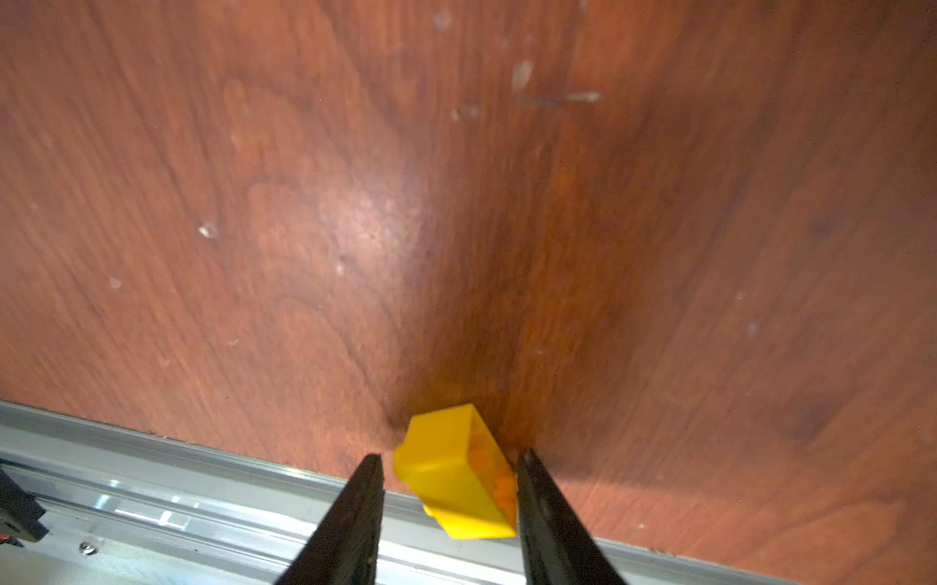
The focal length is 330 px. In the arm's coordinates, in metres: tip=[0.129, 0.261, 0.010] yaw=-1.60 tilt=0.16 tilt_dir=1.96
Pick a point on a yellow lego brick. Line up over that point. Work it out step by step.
Yellow lego brick: at (452, 481)
Spot straight below the gripper: (454, 474)
Offset right in the image ≈ 0.001 m
Offset up in the image ≈ 0.014 m (as if seen from straight overhead; perspective puts the point's pixel below the landing spot)
Image right, in the arm's axes = (cos(yaw), sin(yaw)) = (cos(-1.60), sin(-1.60)) = (-0.029, -1.000)
Image up, in the arm's axes = (-sin(yaw), cos(yaw)) = (1.000, -0.029)
Move = offset right × image right + offset up × image up = 0.001 × (-0.029, -1.000) + 0.014 × (1.000, -0.029) = (0.014, -0.001) m
Goal = tip + move = (0.129, 0.261) + (0.014, -0.001) = (0.143, 0.260) m
Length of the move = √(0.014² + (-0.001)²) = 0.014 m
Lined up already (within 0.02 m)? 0.014 < 0.02, so yes
